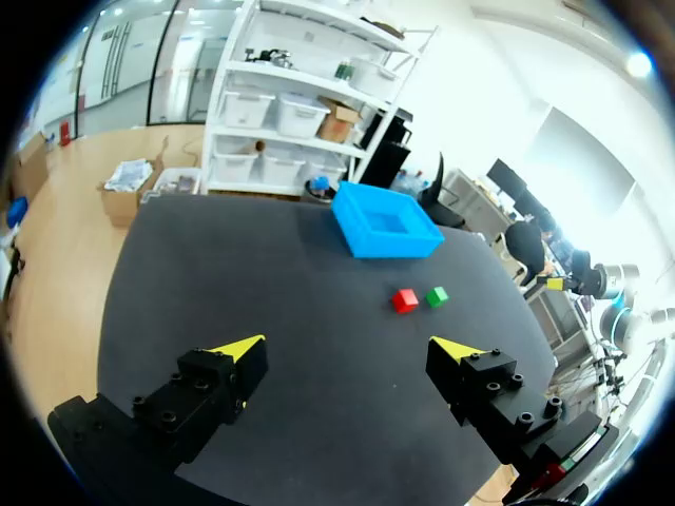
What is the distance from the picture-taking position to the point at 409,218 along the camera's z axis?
58.1 cm

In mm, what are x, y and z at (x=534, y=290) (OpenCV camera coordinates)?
(2146, 372, 1864)

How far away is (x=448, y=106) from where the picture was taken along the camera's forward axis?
1.80m

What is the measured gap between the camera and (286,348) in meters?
0.26

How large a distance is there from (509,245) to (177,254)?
6.760 feet

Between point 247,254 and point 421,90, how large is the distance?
7.417 ft

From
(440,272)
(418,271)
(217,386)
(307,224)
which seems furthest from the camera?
(440,272)

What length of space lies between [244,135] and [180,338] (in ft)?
4.18

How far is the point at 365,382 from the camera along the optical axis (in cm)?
26.7

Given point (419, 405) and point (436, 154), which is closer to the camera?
point (419, 405)

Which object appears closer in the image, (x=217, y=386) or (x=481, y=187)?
(x=217, y=386)

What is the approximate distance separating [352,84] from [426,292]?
1390 mm

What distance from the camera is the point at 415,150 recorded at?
2120mm

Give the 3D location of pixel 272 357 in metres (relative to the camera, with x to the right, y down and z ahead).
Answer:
(-0.090, 0.121, 0.240)

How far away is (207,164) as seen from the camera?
1144 millimetres

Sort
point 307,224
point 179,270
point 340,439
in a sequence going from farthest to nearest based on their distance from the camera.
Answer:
point 307,224, point 179,270, point 340,439

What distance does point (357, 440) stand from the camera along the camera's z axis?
0.21 meters

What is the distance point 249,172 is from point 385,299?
136.2 cm

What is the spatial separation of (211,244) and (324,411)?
290mm

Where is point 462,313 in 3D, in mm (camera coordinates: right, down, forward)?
(267, 129, 456)

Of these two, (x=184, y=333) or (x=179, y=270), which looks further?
(x=179, y=270)

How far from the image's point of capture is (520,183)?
2.21 m

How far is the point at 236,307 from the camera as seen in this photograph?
0.26m
